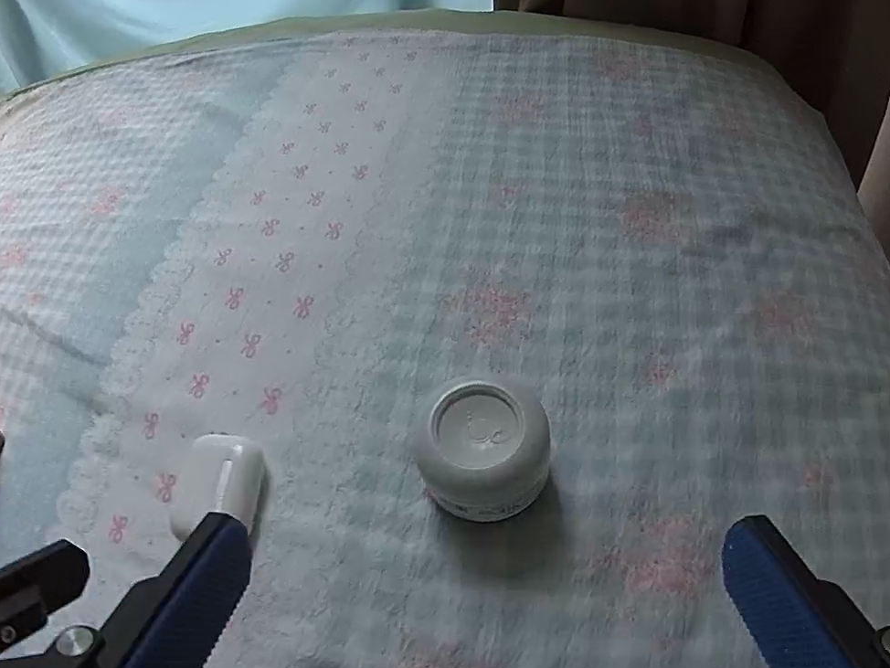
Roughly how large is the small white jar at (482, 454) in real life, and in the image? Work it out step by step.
True span ≈ 5.8 cm
Edge pixels: (482, 380), (482, 523)
Apparent span = 523 - 380 = 143 px
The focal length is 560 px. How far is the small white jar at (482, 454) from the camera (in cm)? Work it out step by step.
Depth = focal length * true span / apparent span = 560 * 5.8 / 143 = 22.7 cm
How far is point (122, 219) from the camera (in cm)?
37.3
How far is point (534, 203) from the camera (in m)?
0.347
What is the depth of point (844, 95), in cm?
49.8
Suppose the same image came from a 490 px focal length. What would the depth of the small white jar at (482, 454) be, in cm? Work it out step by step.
Depth = focal length * true span / apparent span = 490 * 5.8 / 143 = 19.9 cm
